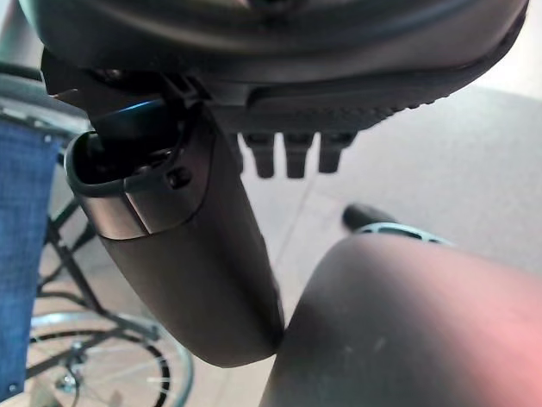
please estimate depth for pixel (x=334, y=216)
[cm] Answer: Roughly 60.1 cm from the viewpoint.
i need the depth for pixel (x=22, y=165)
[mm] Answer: Close to 378 mm.
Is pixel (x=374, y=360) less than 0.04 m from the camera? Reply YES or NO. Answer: NO.
